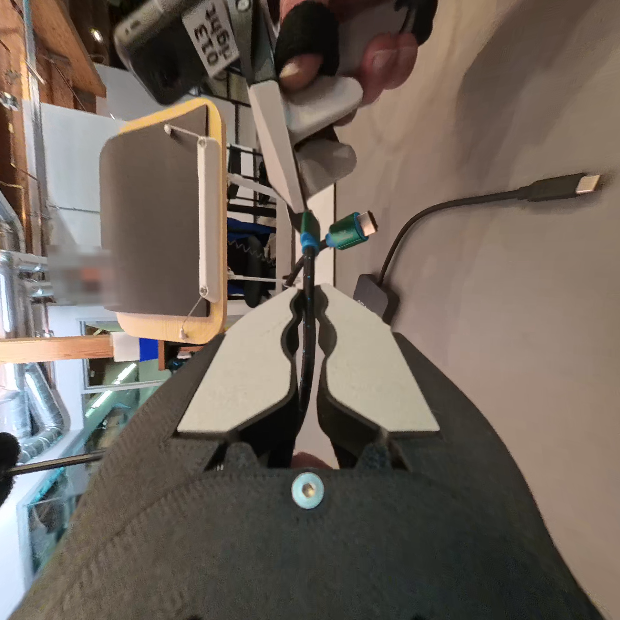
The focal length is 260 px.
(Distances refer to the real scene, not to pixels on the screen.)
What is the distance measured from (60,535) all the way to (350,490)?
5319 millimetres

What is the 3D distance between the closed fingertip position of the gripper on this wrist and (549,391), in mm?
143

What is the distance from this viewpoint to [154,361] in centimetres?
430.1

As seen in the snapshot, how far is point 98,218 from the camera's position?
383.6 centimetres

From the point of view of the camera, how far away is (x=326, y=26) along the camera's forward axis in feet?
0.430

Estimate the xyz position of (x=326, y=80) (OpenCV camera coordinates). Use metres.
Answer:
(0.009, -0.124, 0.141)

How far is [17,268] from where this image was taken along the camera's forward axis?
7.843ft

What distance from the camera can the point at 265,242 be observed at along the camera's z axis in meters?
2.198

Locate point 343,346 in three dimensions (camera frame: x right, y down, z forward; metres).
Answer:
(0.011, 0.012, 0.088)

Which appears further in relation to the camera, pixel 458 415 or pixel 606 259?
pixel 606 259

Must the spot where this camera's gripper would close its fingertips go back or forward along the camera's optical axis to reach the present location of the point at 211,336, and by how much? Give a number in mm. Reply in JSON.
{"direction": "forward", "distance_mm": 228}

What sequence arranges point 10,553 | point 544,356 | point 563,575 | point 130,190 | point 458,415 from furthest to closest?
point 10,553, point 130,190, point 544,356, point 458,415, point 563,575

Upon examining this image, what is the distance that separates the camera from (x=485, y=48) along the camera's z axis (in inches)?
6.79

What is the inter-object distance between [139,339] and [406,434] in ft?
5.851

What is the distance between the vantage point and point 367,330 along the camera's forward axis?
0.095 m

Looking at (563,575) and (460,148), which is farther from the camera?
(460,148)

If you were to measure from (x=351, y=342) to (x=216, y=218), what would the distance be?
0.322 metres

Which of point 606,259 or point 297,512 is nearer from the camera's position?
point 297,512

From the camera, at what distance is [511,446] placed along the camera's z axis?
16.2 centimetres

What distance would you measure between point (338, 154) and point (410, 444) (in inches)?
7.69

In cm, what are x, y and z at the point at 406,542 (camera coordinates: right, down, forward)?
(1.6, 3.8, 4.3)

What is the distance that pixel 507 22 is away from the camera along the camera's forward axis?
160 millimetres

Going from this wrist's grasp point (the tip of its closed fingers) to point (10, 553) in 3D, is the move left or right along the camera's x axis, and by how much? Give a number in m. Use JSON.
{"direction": "left", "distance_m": 2.606}

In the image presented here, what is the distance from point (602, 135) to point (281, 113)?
153 millimetres

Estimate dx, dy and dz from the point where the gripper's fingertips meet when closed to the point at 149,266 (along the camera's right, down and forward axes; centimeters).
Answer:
(-25.1, -5.8, 26.3)

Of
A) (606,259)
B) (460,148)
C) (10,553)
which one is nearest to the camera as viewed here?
(606,259)

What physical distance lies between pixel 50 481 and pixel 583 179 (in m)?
4.471
